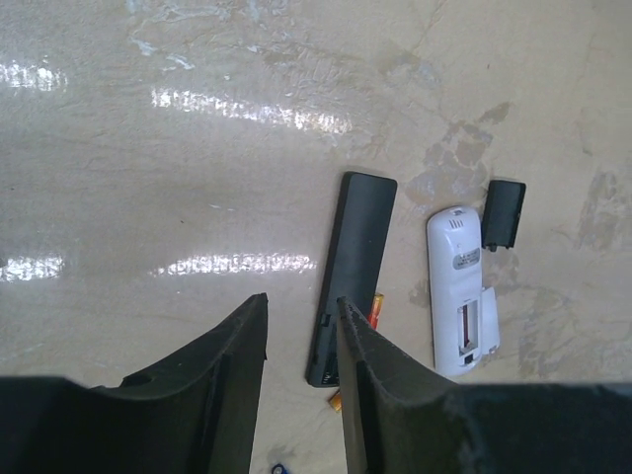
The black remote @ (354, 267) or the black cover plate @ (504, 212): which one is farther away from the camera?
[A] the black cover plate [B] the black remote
A
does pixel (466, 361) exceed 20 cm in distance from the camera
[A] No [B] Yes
B
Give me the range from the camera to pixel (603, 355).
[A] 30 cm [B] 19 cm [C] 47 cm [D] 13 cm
C
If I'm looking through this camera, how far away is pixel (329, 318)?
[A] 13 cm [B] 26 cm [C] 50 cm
B
